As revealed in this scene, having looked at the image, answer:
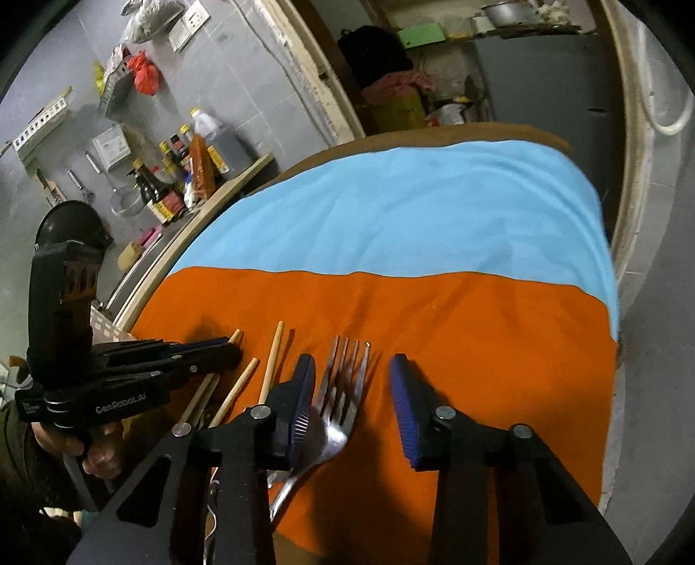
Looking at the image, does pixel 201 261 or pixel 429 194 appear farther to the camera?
pixel 201 261

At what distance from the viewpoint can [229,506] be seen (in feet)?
0.138

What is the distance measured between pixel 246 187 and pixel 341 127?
0.310 metres

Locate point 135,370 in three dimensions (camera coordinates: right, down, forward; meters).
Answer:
(-0.129, 0.047, 0.118)

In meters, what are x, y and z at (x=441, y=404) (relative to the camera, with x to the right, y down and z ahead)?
(0.033, 0.040, 0.086)

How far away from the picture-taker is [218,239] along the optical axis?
1.001ft

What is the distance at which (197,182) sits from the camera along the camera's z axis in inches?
24.87

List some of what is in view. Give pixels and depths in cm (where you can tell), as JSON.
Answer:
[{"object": "brown table", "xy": [435, 131], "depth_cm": 23.9}, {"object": "fork", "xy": [348, 370], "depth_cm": 13.3}, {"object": "white basket", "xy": [109, 328]}, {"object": "light blue cloth", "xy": [413, 209], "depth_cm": 17.9}]

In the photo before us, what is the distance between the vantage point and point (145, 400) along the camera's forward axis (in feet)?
0.347

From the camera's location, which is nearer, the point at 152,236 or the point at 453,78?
the point at 152,236

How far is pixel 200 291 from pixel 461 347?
24.9cm

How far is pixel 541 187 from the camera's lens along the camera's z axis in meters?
0.142

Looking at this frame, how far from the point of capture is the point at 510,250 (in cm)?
13.1

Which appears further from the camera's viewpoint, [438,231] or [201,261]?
[201,261]

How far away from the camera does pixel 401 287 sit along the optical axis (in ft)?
0.491

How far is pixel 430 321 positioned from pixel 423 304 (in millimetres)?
11

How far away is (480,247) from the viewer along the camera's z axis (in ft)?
0.459

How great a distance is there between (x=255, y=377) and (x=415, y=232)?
0.137 meters
